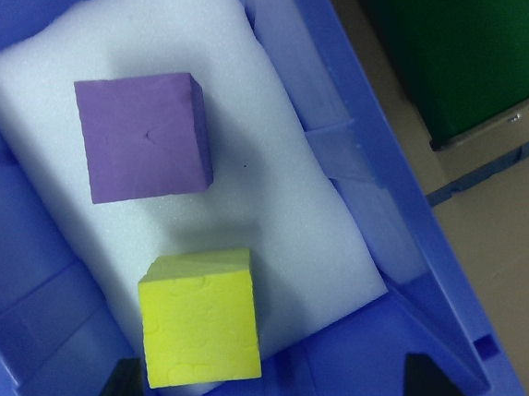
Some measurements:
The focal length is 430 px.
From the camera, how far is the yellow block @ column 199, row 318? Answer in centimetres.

22.3 centimetres

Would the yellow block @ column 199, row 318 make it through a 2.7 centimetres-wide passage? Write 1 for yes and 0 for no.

0

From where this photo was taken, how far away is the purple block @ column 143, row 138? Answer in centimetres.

20.9 centimetres

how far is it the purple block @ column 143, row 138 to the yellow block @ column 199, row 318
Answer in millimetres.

96 millimetres

